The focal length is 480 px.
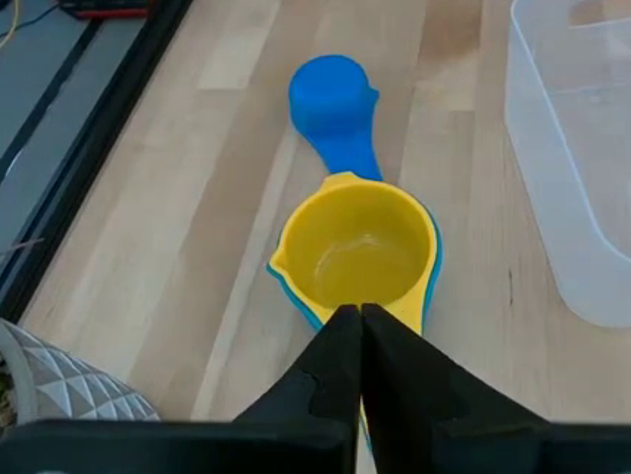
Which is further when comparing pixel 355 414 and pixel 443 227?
pixel 443 227

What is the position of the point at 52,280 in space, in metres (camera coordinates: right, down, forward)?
(-0.186, 0.031, 0.333)

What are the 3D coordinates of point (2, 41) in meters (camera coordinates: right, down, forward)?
(-1.446, -0.900, 2.168)

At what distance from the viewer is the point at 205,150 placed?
37.7 centimetres

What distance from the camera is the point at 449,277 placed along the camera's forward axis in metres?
0.29

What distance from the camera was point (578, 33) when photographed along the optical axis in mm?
309

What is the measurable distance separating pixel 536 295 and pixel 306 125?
0.644ft

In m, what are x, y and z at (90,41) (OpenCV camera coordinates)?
(-0.976, -0.845, 2.045)

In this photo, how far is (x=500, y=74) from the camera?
1.208 ft

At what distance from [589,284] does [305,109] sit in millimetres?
218

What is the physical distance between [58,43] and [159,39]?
6.624ft

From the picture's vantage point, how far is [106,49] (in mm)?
1989

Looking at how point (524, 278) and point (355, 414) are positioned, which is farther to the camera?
point (524, 278)

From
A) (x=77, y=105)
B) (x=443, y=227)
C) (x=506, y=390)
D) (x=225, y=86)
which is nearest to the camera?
(x=506, y=390)

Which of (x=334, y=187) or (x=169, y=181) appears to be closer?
(x=334, y=187)

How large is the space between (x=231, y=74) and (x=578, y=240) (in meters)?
0.32

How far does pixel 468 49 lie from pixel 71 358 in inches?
14.18

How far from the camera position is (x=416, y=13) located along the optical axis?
425 millimetres

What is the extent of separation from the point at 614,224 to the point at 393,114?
16.8 cm

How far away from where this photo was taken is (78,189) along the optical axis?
0.37 m

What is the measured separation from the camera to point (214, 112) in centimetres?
40.0

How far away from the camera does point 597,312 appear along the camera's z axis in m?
0.25

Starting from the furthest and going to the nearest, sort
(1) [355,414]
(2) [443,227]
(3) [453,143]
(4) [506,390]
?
(3) [453,143] > (2) [443,227] > (4) [506,390] > (1) [355,414]
